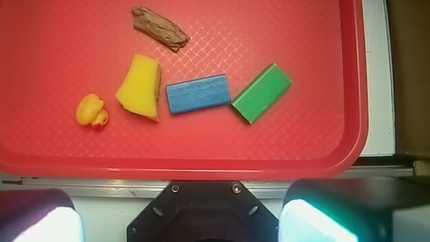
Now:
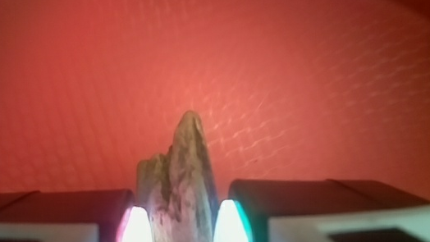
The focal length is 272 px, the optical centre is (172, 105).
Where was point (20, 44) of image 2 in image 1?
[46, 8]
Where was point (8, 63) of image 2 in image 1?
[45, 21]
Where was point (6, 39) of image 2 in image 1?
[37, 9]
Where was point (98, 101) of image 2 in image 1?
[104, 20]
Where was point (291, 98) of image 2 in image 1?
out of view
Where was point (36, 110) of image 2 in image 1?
[73, 39]
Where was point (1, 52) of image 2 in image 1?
[37, 17]
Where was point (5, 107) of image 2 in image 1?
[55, 44]
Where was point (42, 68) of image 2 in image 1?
[65, 16]
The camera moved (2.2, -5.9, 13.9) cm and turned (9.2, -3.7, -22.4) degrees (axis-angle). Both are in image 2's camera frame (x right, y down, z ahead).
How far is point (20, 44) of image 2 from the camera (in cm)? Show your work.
In image 1: (46, 8)
Lens distortion: small
Without the rotation = (46, 8) rotated by (-9.2, 3.7, 22.4) degrees = (107, 22)
Shift in x = 107 − 20 = 87 px
Pixels from centre = 107 − 172 = -65 px
Depth = (focal length × move right − pixels from centre × move ahead) ÷ shift = (272 × 2.2 − (-65) × 13.9) ÷ 87 = (598.4 − (-903.5)) ÷ 87 = 1501.9 ÷ 87 = 17.3 cm
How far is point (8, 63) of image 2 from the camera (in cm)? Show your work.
In image 1: (45, 21)
Lens distortion: too large to triangulate
Depth by eye ≈ 17.0 cm
